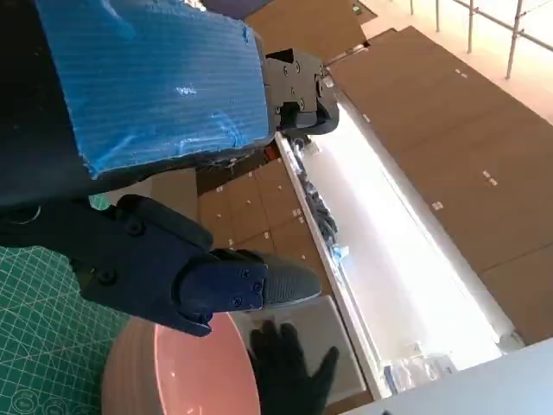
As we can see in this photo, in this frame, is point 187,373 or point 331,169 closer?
point 187,373

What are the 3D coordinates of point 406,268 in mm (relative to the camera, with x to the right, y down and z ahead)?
(850, 381, 2189)

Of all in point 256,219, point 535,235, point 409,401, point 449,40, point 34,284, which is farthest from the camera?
point 449,40

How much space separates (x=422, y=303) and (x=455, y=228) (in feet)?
1.619

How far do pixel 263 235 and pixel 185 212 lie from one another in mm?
673

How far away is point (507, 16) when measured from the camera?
3146 millimetres

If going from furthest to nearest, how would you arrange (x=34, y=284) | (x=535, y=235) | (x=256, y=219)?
(x=256, y=219) → (x=535, y=235) → (x=34, y=284)

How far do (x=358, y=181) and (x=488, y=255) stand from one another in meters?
1.188

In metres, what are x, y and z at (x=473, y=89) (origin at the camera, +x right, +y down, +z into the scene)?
(1.466, -0.887, 2.478)

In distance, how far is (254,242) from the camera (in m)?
2.410

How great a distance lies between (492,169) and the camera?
203.6 cm

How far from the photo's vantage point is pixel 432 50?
294.3cm

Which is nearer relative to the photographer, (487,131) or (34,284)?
(34,284)

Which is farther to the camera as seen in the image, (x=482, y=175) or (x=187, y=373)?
(x=482, y=175)

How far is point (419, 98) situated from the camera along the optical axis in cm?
266.0

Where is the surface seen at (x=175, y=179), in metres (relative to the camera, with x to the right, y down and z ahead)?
(-0.804, -0.245, 2.739)

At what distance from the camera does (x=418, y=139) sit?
7.923 feet

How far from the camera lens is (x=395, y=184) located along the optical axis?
247.0 centimetres

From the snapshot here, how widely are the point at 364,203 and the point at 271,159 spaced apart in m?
0.872

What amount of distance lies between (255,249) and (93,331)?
2.048 metres

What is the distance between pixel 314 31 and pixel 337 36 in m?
0.245

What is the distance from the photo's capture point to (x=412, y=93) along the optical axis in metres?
2.720

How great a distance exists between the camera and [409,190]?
7.485ft
